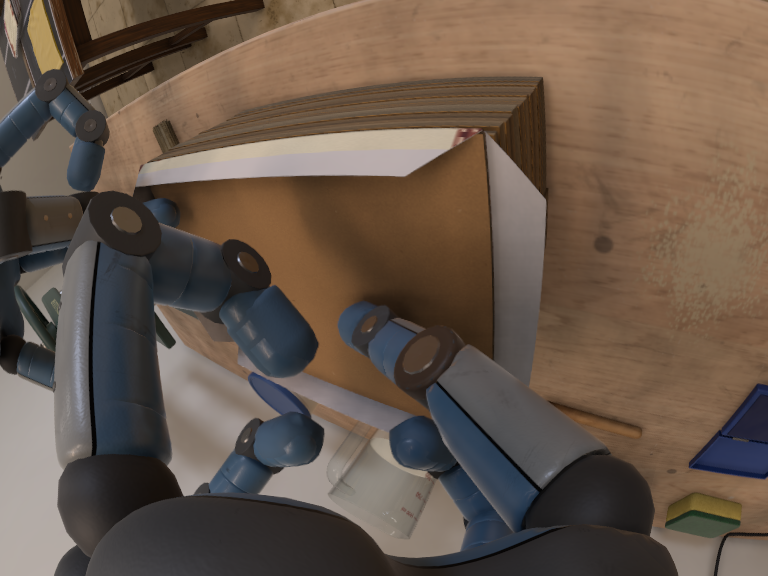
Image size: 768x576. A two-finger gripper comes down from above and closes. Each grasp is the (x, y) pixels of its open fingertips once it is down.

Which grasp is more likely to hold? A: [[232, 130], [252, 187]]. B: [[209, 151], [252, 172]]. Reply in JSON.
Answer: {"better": "A", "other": "too_narrow"}

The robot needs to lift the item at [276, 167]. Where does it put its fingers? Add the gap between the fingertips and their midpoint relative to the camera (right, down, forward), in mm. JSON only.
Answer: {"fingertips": [[218, 131], [241, 190]], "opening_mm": 30, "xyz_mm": [-68, -56, 149]}

